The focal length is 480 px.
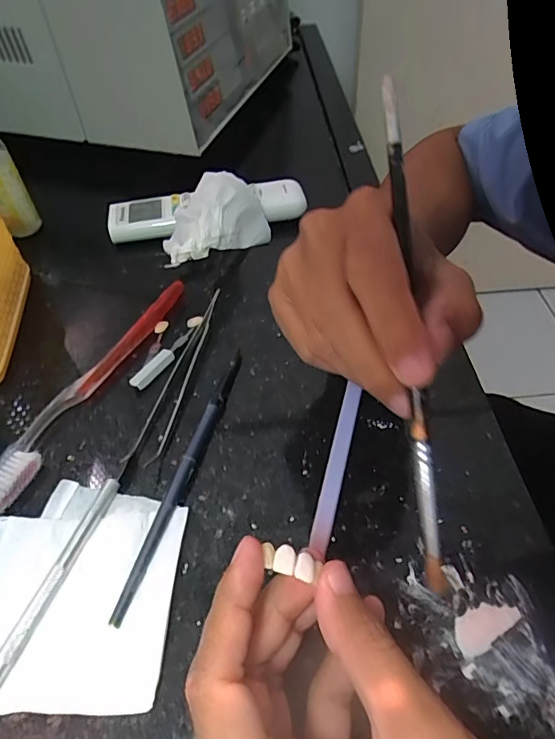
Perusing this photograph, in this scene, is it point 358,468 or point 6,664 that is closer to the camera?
point 6,664

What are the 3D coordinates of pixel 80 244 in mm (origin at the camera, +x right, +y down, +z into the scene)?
(-241, -152, 590)

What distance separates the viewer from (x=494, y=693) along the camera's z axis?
0.639 feet

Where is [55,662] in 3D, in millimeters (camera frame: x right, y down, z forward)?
(-94, 124, 204)

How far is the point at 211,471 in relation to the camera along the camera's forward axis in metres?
0.26

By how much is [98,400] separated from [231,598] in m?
0.18

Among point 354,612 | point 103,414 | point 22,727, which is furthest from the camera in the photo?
point 103,414

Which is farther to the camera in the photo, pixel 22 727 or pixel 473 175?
pixel 473 175

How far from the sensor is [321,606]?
16.1 cm

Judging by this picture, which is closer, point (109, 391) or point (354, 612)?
point (354, 612)

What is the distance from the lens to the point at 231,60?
0.53m

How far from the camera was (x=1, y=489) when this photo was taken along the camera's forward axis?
251 millimetres

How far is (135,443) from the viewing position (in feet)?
0.89

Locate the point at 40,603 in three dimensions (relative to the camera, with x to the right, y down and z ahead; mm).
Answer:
(-107, 106, 217)

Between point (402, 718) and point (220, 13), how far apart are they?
1.950 ft

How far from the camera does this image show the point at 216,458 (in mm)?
269

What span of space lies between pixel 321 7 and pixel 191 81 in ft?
1.77

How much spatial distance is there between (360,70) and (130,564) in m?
1.03

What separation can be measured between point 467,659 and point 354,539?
0.07 meters

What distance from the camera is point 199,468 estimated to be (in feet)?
0.87

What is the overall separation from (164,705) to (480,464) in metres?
0.19

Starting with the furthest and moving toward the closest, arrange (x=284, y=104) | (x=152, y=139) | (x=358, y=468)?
1. (x=284, y=104)
2. (x=152, y=139)
3. (x=358, y=468)

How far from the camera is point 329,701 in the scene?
6.90 inches
